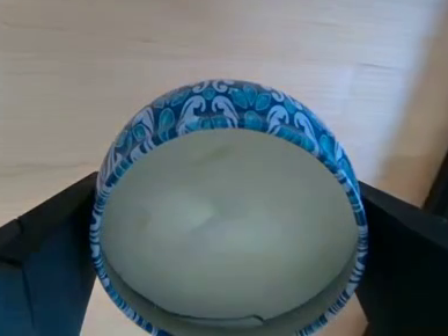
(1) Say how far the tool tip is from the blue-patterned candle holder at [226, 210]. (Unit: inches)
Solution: 1.1 in
